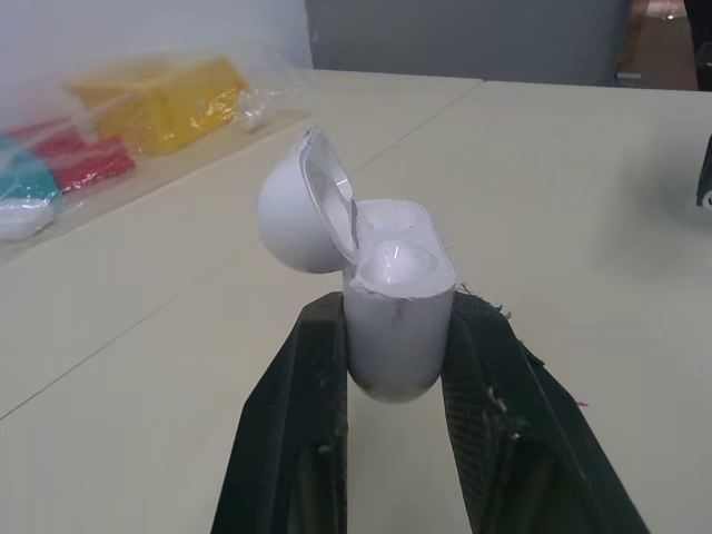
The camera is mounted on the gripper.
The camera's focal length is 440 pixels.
<question>Tell me: the spot at pixel [168, 125] or the spot at pixel [107, 329], which is nearer the camera? Tell me briefly.</question>
<answer>The spot at pixel [107, 329] sits closer.</answer>
<question>Say the depth of the spot at pixel [643, 181]. Tell me briefly.</question>
<answer>Looks like 0.323m.</answer>
<question>whether the spot at pixel [29, 141] is farther from the viewer than the spot at pixel [656, 209]
Yes or no?</question>
<answer>yes</answer>
<question>distance camera the spot at pixel [249, 106]
Tell me briefly.</question>
<answer>Somewhere near 0.509m.</answer>
<question>What is the depth value of the spot at pixel [443, 286]? Tell me briefly.</question>
<answer>It's 0.074m away.</answer>
